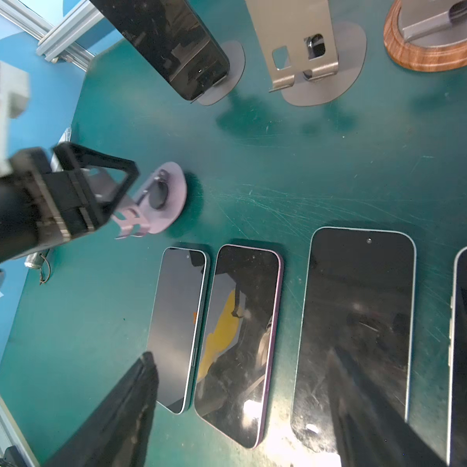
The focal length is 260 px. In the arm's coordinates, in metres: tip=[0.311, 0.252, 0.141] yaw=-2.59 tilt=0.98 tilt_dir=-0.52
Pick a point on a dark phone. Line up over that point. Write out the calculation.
Dark phone: pixel (183, 271)
Going straight down, the gripper lands at: (331, 340)
Error right in the picture ≈ -0.155 m
Error up in the picture ≈ 0.060 m
Picture right, in the arm's axes = (cos(yaw), sin(yaw)) = (cos(-2.59), sin(-2.59)) = (-0.852, -0.524)
Picture up, in the arm's axes = (-sin(yaw), cos(yaw)) = (0.524, -0.852)
Move = error right × picture right + error up × picture up = -0.155 × (-0.852, -0.524) + 0.060 × (0.524, -0.852) = (0.163, 0.030) m
Target = tip + move = (0.311, 0.252) + (0.163, 0.030) = (0.474, 0.282) m
Distance to move = √(0.163² + 0.030²) = 0.166 m
Lined up already (within 0.02 m)? 0.166 ≥ 0.02, so no
